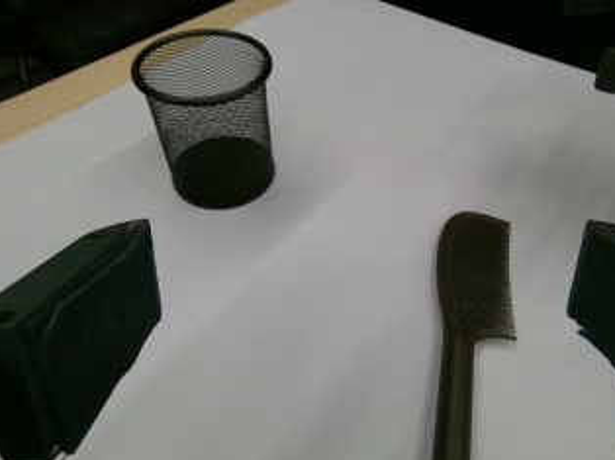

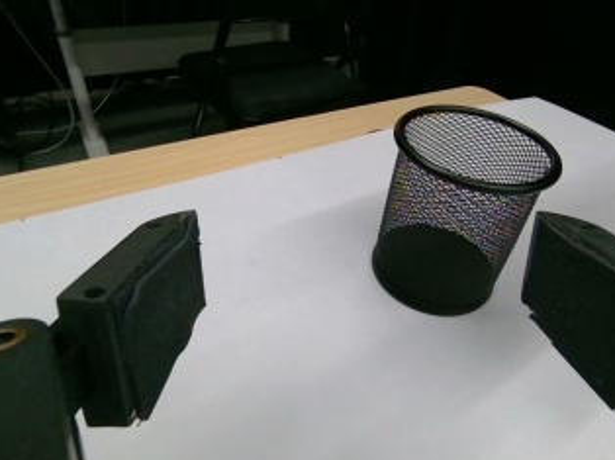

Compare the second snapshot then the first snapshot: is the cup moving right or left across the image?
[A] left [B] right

A

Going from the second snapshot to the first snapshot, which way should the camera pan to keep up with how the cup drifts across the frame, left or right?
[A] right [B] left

B

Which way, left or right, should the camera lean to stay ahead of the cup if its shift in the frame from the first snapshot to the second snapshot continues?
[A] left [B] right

B

